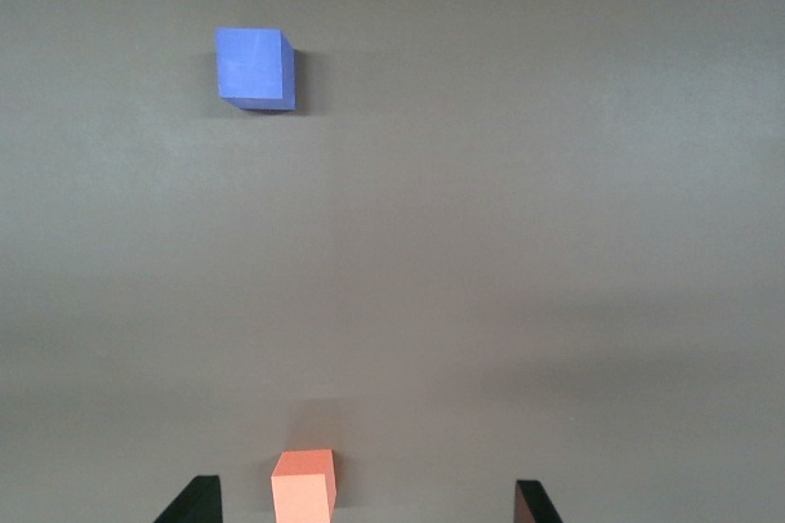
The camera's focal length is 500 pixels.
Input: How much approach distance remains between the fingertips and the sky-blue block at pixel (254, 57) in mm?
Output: 321 mm
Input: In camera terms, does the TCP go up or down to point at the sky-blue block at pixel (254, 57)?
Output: up
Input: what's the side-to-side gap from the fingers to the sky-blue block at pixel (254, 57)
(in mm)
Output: left 124 mm
